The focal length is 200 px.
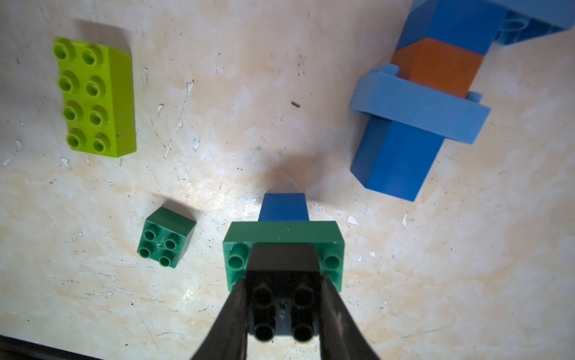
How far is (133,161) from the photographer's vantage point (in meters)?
0.156

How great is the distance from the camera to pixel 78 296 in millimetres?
199

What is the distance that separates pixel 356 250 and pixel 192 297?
0.158 m

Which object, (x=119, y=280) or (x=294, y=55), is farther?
(x=119, y=280)

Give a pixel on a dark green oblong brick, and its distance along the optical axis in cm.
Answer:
(282, 232), 10.9 cm

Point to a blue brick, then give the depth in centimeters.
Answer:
[284,207], 13.9 centimeters

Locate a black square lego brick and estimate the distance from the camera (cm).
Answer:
[282,264], 8.6 cm

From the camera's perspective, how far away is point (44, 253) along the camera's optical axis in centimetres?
18.6

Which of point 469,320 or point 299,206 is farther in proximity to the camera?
point 469,320

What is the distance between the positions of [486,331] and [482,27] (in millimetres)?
244

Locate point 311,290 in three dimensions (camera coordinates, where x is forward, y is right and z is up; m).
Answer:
(0.080, 0.012, -0.043)

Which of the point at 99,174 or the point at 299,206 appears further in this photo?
the point at 99,174

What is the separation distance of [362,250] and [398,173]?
8.0 centimetres

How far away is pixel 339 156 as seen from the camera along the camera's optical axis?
148mm

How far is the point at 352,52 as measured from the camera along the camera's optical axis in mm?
129

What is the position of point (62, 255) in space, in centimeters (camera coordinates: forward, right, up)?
(18.5, -20.1, -7.1)

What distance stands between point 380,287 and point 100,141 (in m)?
0.240

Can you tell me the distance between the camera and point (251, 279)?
0.276 feet

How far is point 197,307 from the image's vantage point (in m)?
0.197

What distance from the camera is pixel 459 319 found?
7.36 inches
